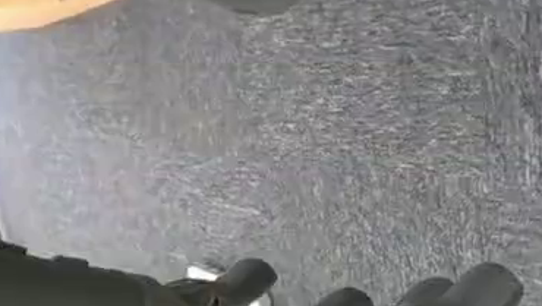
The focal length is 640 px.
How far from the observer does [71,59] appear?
1706 millimetres

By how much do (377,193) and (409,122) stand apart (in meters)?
0.132

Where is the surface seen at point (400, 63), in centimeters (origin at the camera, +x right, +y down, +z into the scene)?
(17.3, -11.7, 83.8)

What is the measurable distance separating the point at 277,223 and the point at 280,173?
0.100 meters

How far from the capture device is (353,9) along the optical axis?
881mm

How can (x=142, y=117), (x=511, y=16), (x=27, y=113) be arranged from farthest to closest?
(x=27, y=113), (x=142, y=117), (x=511, y=16)

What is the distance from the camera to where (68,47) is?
1704 mm

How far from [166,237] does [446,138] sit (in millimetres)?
887

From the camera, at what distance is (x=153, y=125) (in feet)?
4.701

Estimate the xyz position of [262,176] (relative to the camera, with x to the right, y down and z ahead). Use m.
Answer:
(-0.012, 0.044, 1.146)

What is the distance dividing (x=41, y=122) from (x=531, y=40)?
5.376ft

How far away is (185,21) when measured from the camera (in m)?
1.232

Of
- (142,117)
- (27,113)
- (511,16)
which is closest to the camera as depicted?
(511,16)

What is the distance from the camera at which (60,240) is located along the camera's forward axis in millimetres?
2171

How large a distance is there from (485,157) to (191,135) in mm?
694

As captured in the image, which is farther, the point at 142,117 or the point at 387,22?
the point at 142,117

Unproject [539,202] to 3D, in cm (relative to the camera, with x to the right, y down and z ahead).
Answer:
(31.6, 5.8, 71.6)

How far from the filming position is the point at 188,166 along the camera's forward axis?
1351 mm

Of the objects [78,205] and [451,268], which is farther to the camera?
[78,205]

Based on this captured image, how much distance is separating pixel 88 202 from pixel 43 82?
1.215ft

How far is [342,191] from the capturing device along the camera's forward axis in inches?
38.91

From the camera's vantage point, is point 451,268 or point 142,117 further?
point 142,117

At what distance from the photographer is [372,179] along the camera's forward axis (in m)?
0.927
